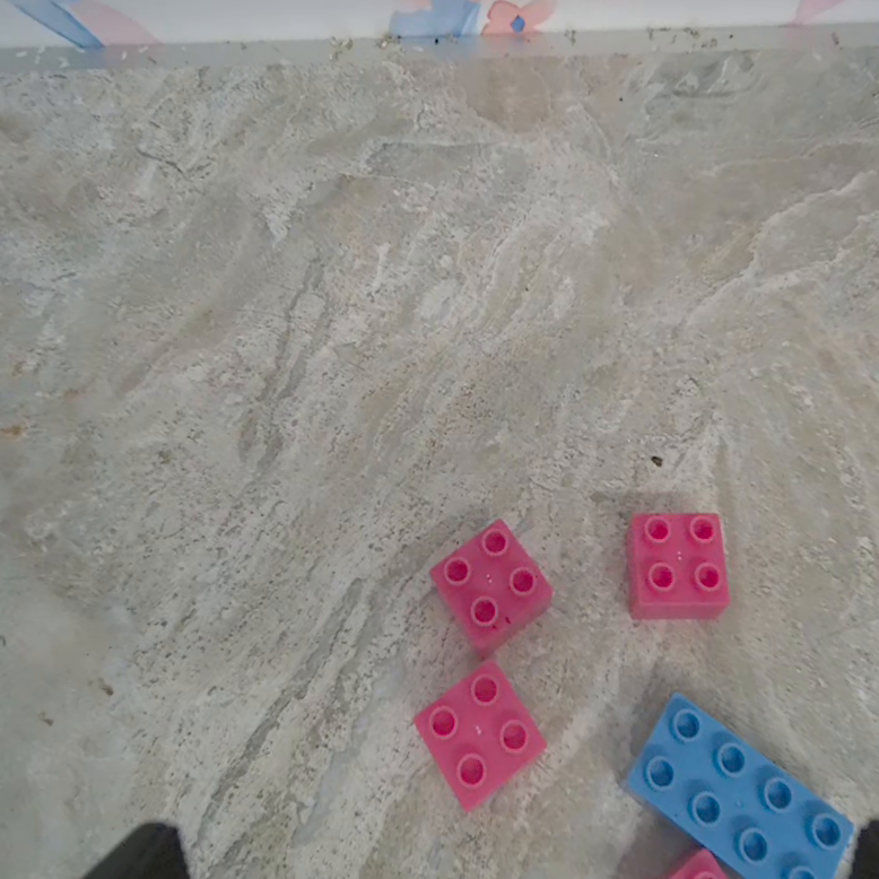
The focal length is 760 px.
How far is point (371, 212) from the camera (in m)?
0.362
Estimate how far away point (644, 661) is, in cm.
27.2
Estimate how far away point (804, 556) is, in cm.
29.0
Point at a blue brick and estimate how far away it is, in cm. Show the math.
Pixel: (774, 833)
Edges: (711, 851), (775, 766)
Size in the image = √((775 − 711)² + (851 − 766)²) = 106 px
Actual size ≈ 3.1 cm
Distance from the camera = focal length × actual size ÷ size in the image = 760 × 3.1 ÷ 106 = 22.2 cm
